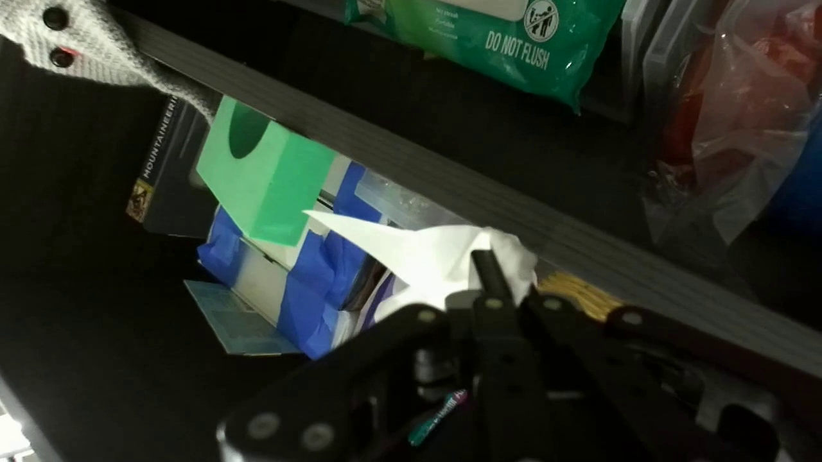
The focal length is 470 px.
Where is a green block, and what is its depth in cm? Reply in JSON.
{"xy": [264, 165], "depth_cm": 31.2}
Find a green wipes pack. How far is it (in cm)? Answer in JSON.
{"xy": [529, 42], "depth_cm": 35.5}
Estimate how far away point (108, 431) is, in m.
0.44
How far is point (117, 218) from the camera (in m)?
0.68
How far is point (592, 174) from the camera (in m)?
0.52
